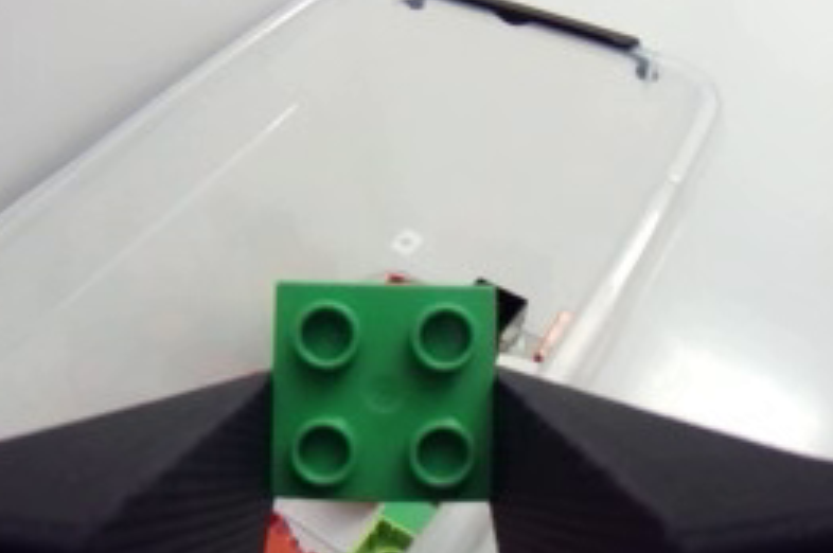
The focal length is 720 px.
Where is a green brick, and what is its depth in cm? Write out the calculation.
Position in the image: (386, 344)
Endpoints: (381, 500), (385, 287)
Size in the image = sqrt((385 - 381)**2 + (500 - 287)**2) = 213 px
Real size ~ 3.0 cm
Depth = focal length * real size / size in the image = 720 * 3.0 / 213 = 10.1 cm
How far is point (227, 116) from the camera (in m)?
0.30
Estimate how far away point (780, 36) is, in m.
0.58
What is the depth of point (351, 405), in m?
0.10
